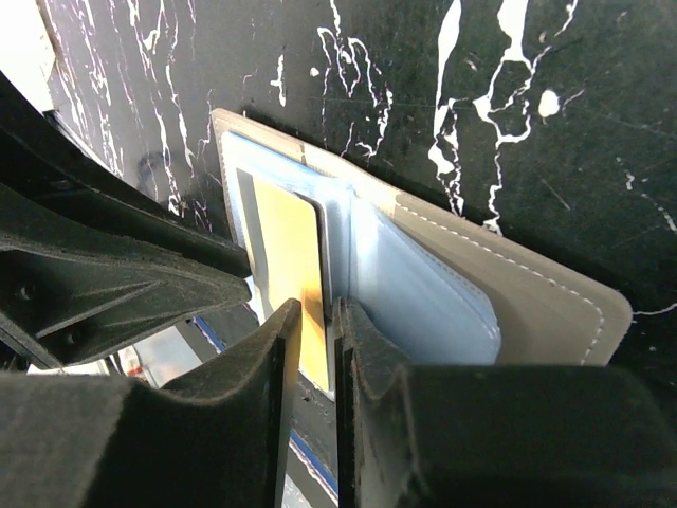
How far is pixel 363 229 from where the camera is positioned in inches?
4.96

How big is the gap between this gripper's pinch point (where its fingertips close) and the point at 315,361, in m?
0.031

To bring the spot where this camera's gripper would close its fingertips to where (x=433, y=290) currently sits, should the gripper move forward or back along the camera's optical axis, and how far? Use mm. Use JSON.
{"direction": "back", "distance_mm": 39}

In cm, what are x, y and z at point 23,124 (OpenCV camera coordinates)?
(-10.8, -4.6, 14.1)

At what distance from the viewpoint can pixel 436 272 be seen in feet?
0.355

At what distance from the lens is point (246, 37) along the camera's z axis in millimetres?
146

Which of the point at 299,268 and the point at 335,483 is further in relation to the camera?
the point at 335,483

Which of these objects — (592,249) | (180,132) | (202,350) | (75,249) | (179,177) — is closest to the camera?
(592,249)

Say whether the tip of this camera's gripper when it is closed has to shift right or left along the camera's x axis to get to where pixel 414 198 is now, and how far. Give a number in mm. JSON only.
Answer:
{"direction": "right", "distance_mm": 28}

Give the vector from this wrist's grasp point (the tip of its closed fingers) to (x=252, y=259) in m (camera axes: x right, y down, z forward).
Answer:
(-0.030, -0.016, 0.033)

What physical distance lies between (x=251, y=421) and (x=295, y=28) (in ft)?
0.369

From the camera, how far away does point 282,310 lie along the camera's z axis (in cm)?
12.7

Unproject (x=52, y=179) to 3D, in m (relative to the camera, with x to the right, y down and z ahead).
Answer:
(-0.102, -0.028, 0.146)

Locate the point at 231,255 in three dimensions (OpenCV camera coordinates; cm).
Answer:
(-4.7, -0.1, 18.1)

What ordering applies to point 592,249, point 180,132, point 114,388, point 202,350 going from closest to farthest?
point 114,388 < point 592,249 < point 180,132 < point 202,350

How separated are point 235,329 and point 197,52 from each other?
0.168m

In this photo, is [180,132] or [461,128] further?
[180,132]

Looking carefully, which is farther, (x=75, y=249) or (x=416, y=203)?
(x=75, y=249)

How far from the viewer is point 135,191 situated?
16.7cm

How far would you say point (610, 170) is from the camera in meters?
0.074

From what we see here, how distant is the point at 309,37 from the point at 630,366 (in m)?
0.117

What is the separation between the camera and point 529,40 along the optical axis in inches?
3.04

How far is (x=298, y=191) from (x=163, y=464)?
10.6 centimetres

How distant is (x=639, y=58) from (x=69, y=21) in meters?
0.393

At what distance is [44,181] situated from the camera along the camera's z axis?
146 mm

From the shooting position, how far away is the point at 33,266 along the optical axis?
0.146 metres
